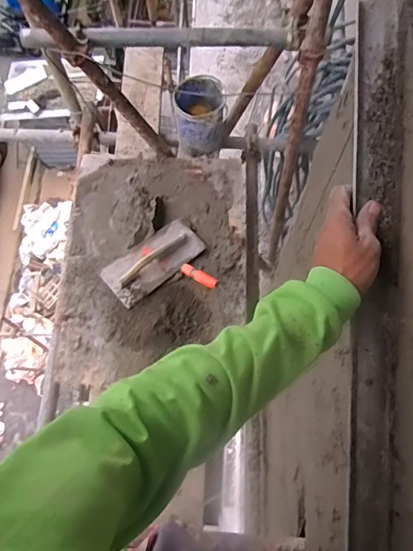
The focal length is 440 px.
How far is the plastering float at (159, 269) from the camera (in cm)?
143.5
